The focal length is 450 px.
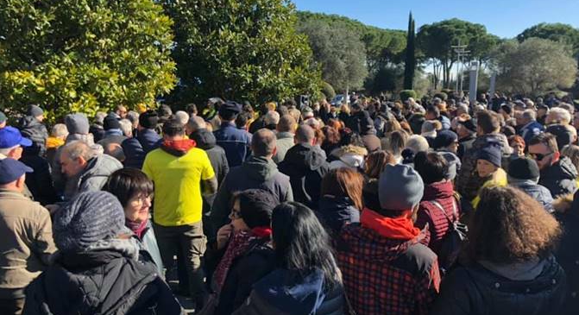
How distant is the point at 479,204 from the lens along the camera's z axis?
2.31 meters

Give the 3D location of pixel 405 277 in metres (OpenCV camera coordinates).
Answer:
(0.61, 0.63, 2.35)

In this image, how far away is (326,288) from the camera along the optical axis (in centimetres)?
212

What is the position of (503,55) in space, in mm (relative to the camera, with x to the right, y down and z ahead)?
(20425, -9718, 42642)

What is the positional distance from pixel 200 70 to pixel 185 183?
28.4 feet

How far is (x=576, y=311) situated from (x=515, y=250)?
1.00m

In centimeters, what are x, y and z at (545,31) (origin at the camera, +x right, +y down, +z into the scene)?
(4123, -2027, 7191)

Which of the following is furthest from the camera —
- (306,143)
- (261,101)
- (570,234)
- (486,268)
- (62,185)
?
(261,101)

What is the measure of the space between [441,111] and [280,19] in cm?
536

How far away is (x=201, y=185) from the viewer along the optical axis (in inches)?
185

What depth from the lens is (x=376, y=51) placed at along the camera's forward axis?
6970cm

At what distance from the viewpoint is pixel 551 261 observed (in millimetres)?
2249

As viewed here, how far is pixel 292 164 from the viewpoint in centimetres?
495

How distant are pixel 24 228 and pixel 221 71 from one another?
961 cm

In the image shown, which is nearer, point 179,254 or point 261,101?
point 179,254

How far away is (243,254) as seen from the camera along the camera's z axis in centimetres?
232

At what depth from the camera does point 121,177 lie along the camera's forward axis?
2.83 metres

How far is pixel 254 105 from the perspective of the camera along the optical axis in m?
12.9

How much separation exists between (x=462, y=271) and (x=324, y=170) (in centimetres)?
294

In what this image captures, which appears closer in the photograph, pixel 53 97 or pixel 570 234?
pixel 570 234

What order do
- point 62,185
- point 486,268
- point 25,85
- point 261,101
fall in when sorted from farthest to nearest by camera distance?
point 261,101
point 25,85
point 62,185
point 486,268

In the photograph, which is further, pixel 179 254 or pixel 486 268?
pixel 179 254

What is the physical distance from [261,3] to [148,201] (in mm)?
10571
